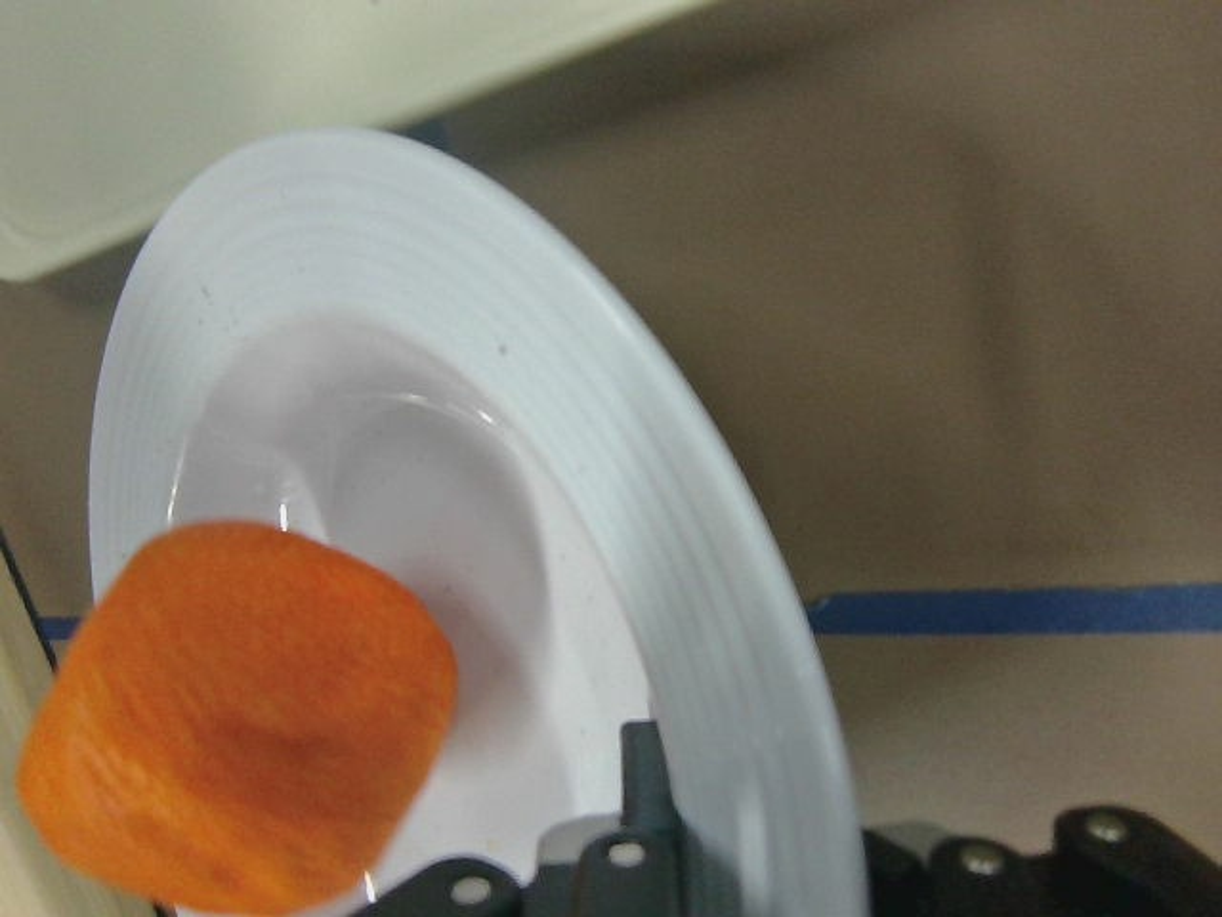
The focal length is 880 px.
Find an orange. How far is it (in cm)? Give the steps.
Position in the image: (243, 721)
Opposite edges: (71, 645), (407, 804)
Apparent size = √((407 − 71)² + (804 − 645)²) = 372 px
Real size ≈ 7.3 cm
Depth = focal length × real size ÷ apparent size = 880 × 7.3 ÷ 372 = 17.3 cm
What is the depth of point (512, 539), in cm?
18.6
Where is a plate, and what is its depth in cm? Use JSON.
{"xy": [367, 358], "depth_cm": 16.8}
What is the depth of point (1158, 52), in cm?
14.4
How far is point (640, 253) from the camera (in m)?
0.19
